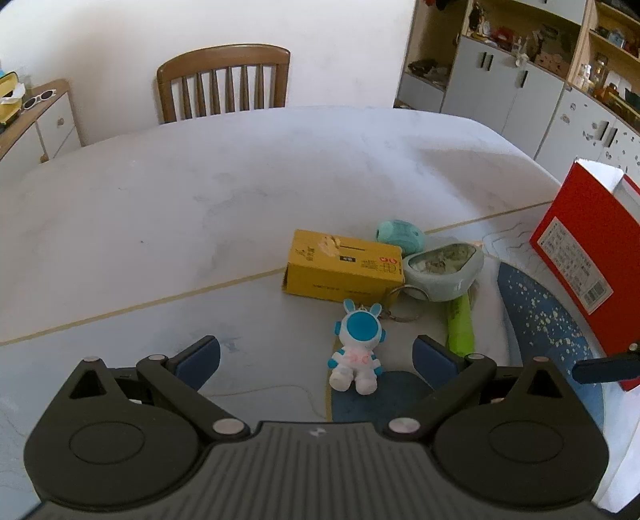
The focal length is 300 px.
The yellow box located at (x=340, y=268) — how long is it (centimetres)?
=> Approximately 7.2 cm
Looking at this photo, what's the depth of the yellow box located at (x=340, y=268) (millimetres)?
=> Approximately 179 mm
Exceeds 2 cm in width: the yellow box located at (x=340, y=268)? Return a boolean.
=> True
